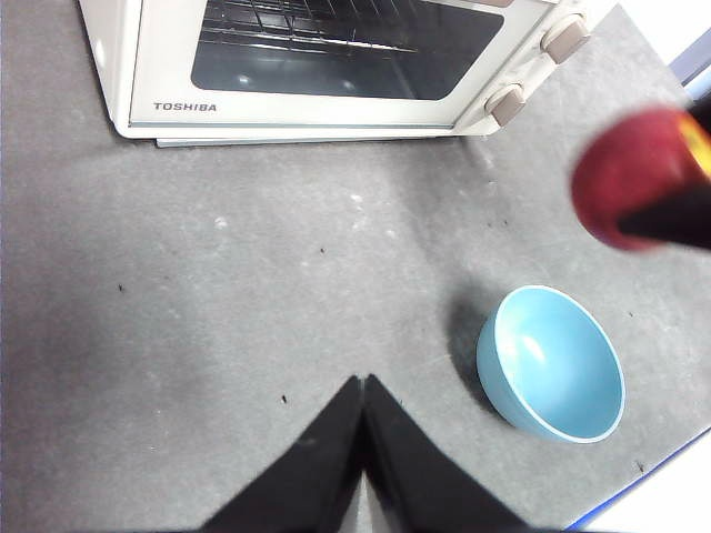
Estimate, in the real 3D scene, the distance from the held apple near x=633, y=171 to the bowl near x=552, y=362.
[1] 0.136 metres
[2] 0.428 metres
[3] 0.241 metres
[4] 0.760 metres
3
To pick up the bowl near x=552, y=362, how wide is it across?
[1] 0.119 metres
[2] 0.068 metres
1
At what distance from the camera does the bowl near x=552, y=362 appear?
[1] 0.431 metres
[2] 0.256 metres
1
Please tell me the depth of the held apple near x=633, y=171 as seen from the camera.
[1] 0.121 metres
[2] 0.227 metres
2
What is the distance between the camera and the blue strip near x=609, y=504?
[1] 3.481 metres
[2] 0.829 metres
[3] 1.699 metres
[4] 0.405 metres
4
